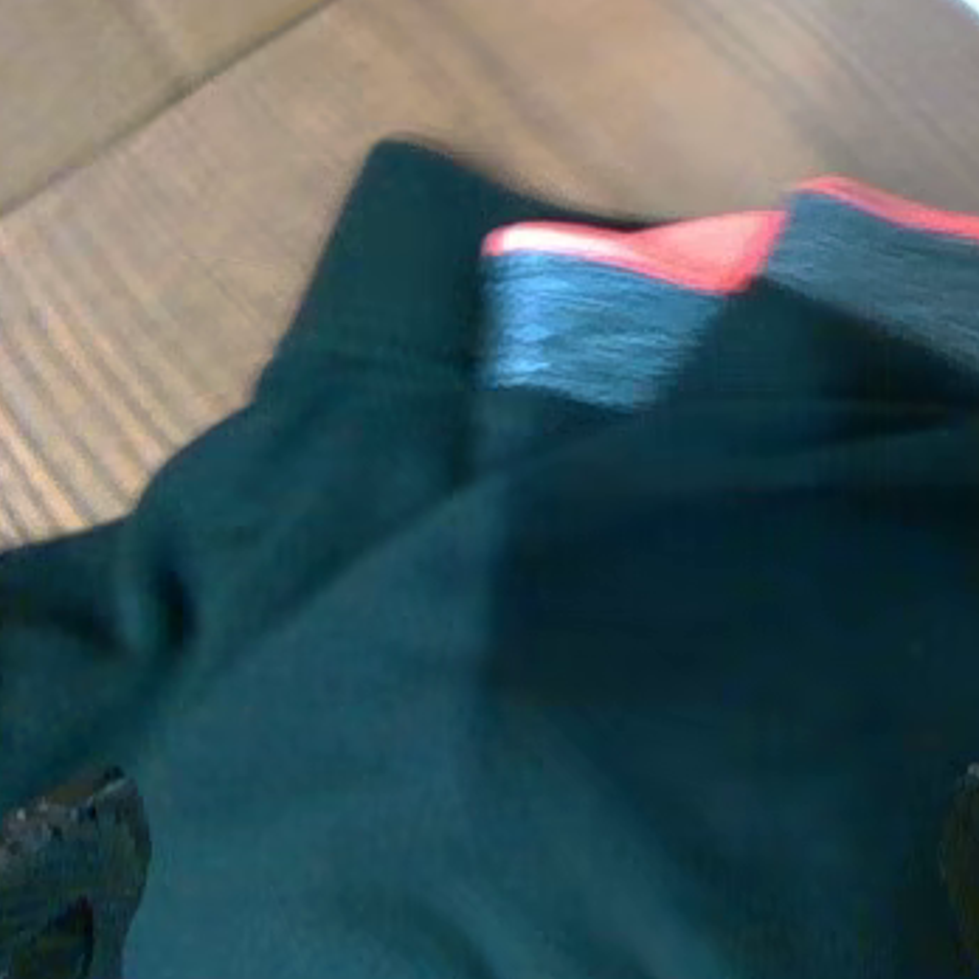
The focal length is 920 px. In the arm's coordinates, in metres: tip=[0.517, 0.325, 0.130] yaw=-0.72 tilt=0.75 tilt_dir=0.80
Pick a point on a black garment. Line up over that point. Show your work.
Black garment: at (547, 670)
Where the gripper would land: (521, 792)
Error right in the image: about 0.005 m
Error up in the image: about 0.027 m
Image right, in the arm's axes = (cos(yaw), sin(yaw)) = (cos(-0.72), sin(-0.72)) = (0.752, -0.659)
Image up, in the arm's axes = (-sin(yaw), cos(yaw)) = (0.659, 0.752)
Move = error right * image right + error up * image up = 0.005 * (0.752, -0.659) + 0.027 * (0.659, 0.752) = (0.022, 0.017) m
Target = tip + move = (0.517, 0.325) + (0.022, 0.017) = (0.539, 0.342) m
Distance to move = sqrt(0.022^2 + 0.017^2) = 0.028 m
Already lined up (within 0.02 m)? 0.028 >= 0.02, so no
